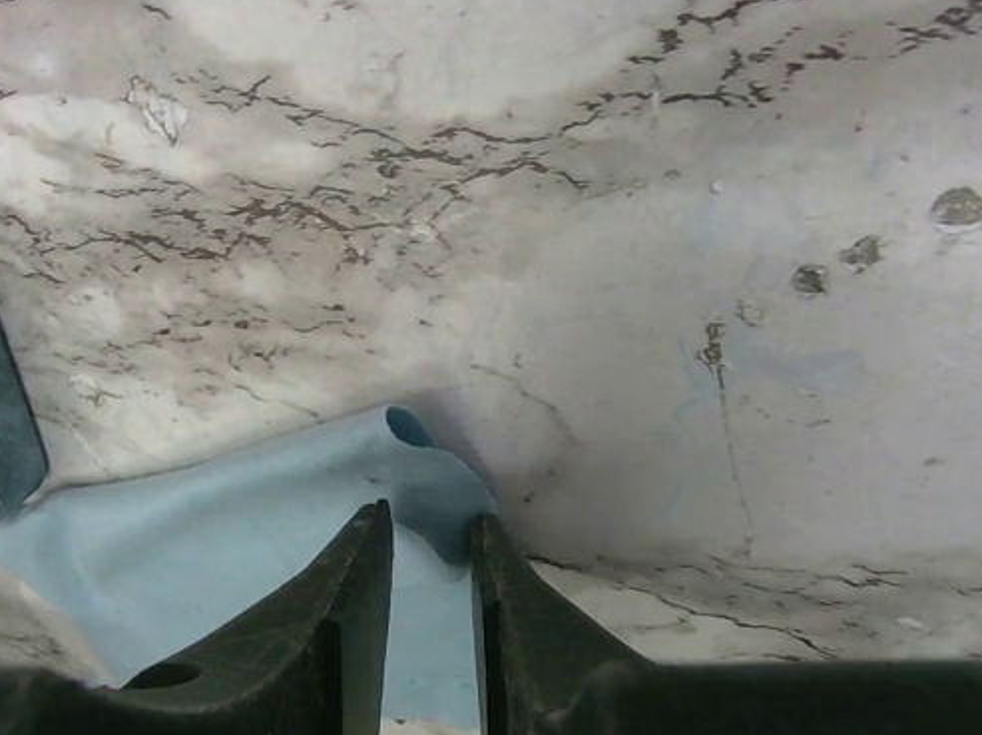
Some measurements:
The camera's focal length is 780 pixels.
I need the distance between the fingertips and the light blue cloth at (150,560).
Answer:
8.3 centimetres.
